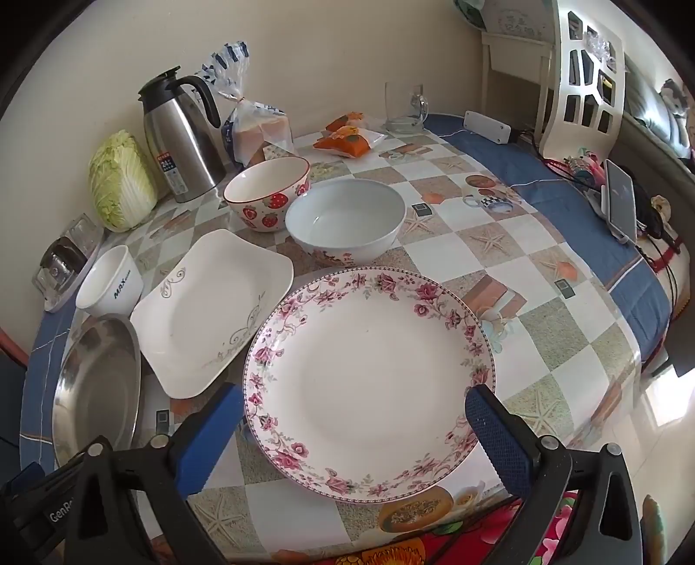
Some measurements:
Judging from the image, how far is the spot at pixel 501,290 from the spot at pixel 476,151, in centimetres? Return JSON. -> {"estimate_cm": 34.0}
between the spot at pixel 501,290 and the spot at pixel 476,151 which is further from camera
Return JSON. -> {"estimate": "spot at pixel 476,151"}
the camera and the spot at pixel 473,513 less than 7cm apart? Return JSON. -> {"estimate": false}
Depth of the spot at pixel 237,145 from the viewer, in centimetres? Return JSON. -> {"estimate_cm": 37.2}
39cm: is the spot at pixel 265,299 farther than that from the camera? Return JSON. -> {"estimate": false}
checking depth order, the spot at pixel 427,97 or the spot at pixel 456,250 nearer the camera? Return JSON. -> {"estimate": "spot at pixel 456,250"}
